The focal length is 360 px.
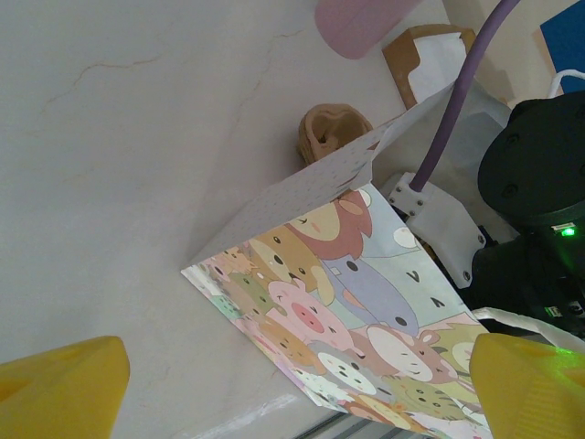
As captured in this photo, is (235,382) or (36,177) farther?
(235,382)

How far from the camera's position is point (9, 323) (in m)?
0.273

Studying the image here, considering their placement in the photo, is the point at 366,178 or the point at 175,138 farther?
the point at 175,138

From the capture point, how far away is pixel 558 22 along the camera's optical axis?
64.1 centimetres

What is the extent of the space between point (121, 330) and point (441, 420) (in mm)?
261

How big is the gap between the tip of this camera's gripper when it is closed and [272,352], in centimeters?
27.5

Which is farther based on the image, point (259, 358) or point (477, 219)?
point (259, 358)

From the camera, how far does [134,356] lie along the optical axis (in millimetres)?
312

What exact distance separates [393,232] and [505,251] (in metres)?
0.102

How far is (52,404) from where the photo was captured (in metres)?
0.068

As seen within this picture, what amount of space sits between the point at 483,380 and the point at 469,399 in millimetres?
133

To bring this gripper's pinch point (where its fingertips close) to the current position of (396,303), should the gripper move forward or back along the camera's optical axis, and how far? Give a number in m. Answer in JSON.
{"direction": "forward", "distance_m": 0.083}

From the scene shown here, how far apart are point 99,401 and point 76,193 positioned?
28.6 cm

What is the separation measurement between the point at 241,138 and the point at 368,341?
283 mm

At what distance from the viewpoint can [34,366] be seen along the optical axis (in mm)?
74

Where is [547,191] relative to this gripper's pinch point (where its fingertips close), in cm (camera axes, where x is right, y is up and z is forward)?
(9.6, 4.5, 4.3)

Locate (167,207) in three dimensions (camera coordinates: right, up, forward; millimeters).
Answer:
(-125, 12, 357)

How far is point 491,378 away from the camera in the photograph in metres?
0.085

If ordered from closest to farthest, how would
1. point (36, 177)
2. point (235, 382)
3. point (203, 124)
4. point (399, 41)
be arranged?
point (36, 177) < point (235, 382) < point (203, 124) < point (399, 41)

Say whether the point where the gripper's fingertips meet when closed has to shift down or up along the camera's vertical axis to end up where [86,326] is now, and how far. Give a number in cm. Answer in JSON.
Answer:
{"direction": "down", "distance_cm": 5.5}

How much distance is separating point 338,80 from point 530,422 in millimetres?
519

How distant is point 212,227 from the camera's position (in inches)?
14.79

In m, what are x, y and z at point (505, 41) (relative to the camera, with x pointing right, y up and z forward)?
(0.427, 0.355, 0.713)

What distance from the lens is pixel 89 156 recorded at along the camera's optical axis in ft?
1.084

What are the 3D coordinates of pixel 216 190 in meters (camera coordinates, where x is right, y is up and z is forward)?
(-0.083, 0.030, 0.388)

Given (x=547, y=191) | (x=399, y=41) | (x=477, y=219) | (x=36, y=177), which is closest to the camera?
(x=547, y=191)

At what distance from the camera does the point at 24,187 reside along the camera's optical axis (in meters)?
0.299
